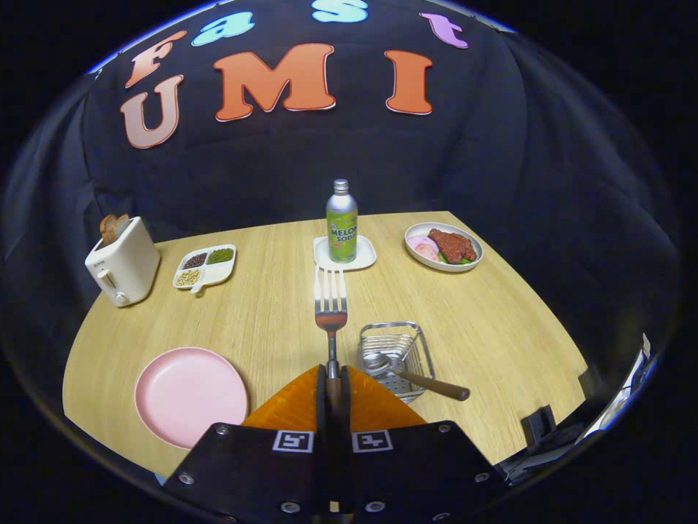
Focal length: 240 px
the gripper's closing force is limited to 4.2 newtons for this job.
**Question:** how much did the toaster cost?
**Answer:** can't tell from a photo

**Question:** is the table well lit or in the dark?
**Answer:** the table is well lit, though the corners of the picture are black.

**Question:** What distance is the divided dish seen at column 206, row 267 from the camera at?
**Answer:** 0.497 metres

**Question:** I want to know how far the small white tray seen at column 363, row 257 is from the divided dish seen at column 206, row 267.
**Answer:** 0.374 metres

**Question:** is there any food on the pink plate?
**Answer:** no, it's empty

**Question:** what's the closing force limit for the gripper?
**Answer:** the closing force is limited to 4.2 newtons.

